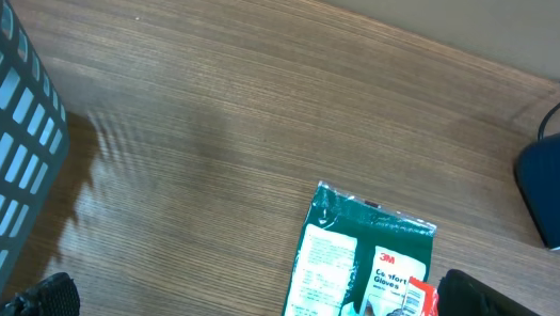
> For this image, determine the depth of the spot at pixel (393, 273).
13.5 inches
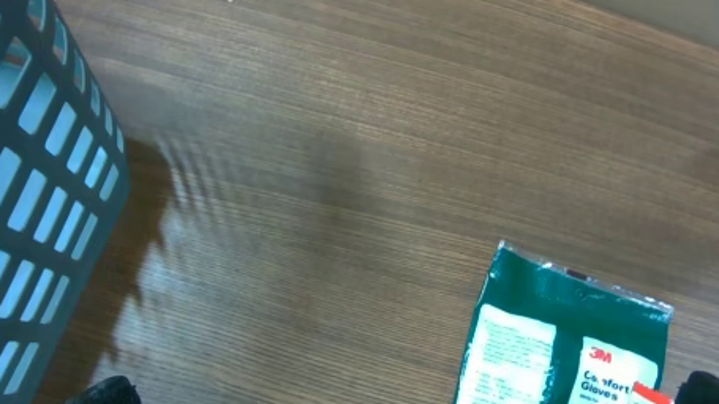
> For this image, determine the depth of the spot at pixel (647, 182).
15.0 inches
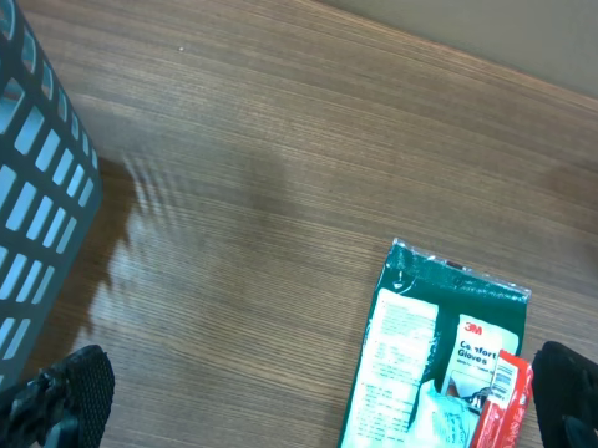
> For this image, determine the depth of the spot at pixel (365, 205).
14.7 inches
